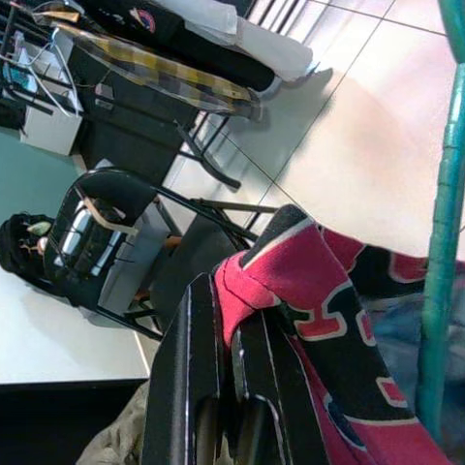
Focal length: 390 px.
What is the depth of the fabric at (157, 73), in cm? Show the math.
Physical span ≈ 7.8 cm
Edges: (152, 87), (163, 58)
Span in pixels = √((163 - 152)² + (87 - 58)²) = 31 px
Depth = focal length × physical span / span in pixels = 390 × 7.8 / 31 = 98.1 cm
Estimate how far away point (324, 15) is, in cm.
124.9
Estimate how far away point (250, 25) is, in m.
1.078
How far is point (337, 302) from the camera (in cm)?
7.5
